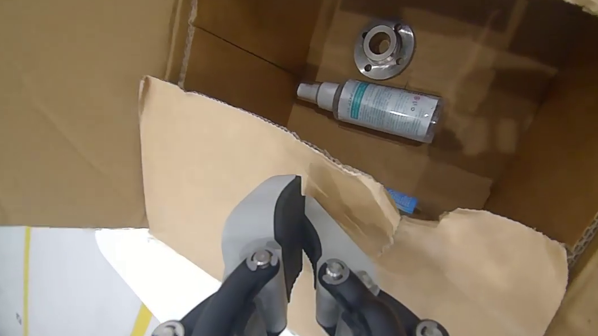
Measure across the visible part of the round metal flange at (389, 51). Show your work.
Physical size ≈ 5.5 cm
Opposite edges: (354, 47), (413, 54)
Size in the image = √((413 - 354)² + (54 - 47)²) = 59 px
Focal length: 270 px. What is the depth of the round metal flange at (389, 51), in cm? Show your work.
Depth = focal length × physical size / size in the image = 270 × 5.5 / 59 = 25.2 cm
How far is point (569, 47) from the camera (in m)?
0.19
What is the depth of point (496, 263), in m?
0.11
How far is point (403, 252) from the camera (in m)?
0.12
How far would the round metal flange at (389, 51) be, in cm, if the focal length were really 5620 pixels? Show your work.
Depth = focal length × physical size / size in the image = 5620 × 5.5 / 59 = 523.9 cm
